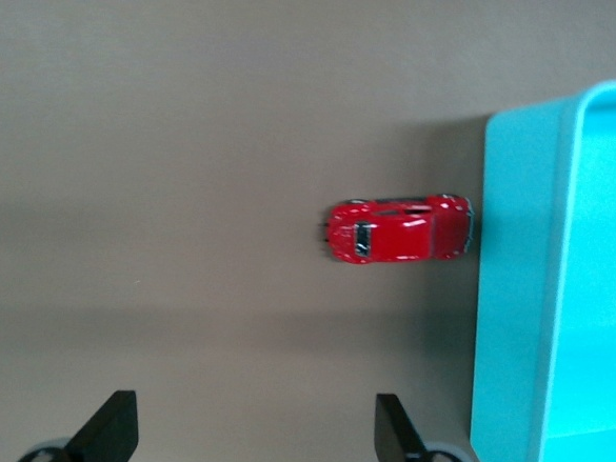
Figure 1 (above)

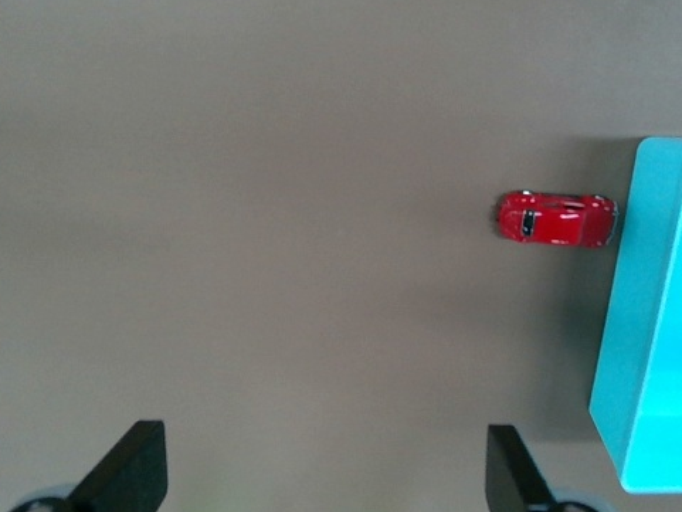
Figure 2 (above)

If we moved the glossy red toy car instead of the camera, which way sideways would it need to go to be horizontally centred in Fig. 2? Left.
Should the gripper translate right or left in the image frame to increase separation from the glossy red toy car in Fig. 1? Left.
